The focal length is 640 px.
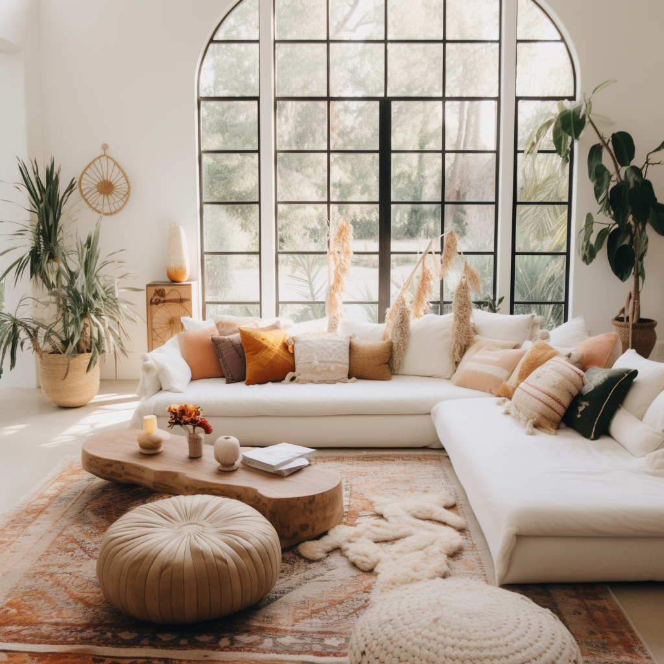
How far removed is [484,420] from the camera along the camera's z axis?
338cm

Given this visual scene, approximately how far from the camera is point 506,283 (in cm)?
566

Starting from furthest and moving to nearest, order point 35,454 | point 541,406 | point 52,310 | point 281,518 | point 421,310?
point 52,310 → point 421,310 → point 35,454 → point 541,406 → point 281,518

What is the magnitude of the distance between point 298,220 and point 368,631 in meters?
4.39

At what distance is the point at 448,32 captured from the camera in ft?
18.1

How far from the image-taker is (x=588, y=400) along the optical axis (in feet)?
10.2

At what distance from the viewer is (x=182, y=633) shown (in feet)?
6.98

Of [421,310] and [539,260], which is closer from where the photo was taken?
[421,310]

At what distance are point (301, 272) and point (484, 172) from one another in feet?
6.09

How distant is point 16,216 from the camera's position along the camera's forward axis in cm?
552

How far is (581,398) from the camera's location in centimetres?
316

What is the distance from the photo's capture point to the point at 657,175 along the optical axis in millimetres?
5426

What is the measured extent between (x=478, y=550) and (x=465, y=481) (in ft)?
1.17

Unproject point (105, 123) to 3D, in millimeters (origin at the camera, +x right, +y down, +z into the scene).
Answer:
(-1974, -1816, 5539)

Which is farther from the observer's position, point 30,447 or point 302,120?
point 302,120

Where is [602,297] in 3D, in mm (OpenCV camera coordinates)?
(2364, -303, 5551)

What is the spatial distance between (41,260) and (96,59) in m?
1.84

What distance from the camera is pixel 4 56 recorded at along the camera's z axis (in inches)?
209

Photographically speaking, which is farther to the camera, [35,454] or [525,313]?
[525,313]

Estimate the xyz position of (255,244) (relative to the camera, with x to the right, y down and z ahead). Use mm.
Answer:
(-685, -784, 5719)

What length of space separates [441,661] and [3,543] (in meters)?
2.07

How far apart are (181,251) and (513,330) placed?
111 inches

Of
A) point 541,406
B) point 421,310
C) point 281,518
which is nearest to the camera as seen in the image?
point 281,518
